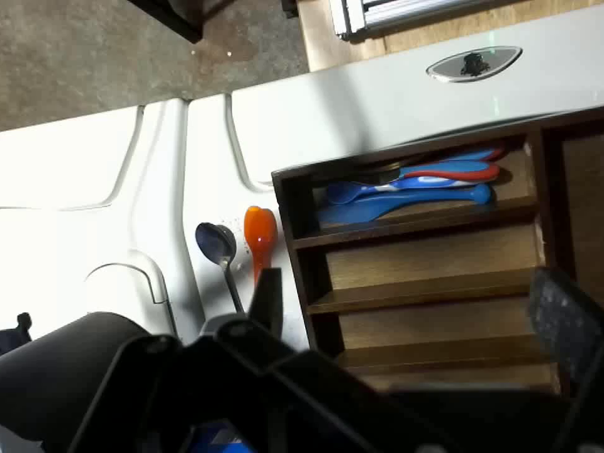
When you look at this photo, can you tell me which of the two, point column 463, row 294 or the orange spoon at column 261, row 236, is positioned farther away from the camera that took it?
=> the orange spoon at column 261, row 236
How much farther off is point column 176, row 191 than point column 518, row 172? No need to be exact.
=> 13 cm
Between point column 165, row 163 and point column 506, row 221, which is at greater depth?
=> point column 165, row 163
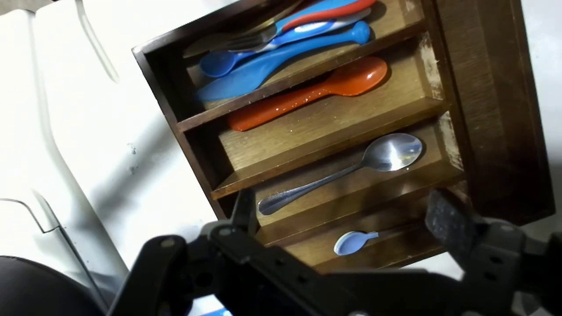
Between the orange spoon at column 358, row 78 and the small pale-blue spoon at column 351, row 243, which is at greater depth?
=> the small pale-blue spoon
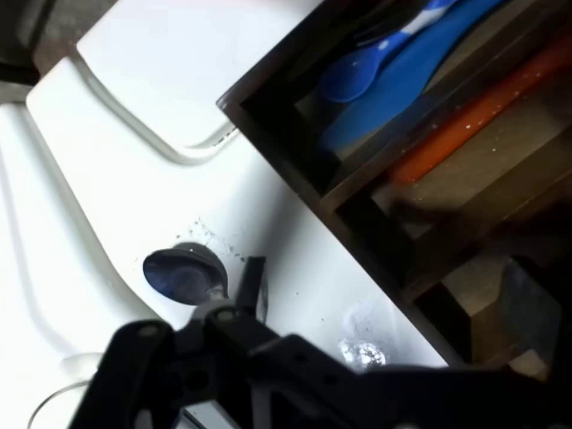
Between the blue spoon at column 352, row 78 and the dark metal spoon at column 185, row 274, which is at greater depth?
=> the dark metal spoon
